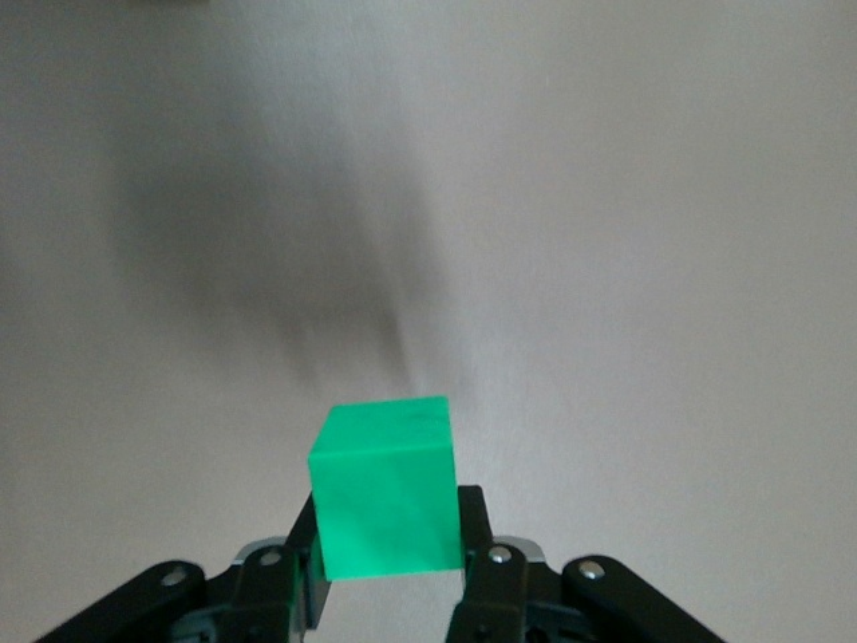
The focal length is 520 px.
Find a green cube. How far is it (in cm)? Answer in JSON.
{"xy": [382, 465], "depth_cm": 12.6}
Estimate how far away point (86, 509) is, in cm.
23.7
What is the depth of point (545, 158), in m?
0.243
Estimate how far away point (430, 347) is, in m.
0.245
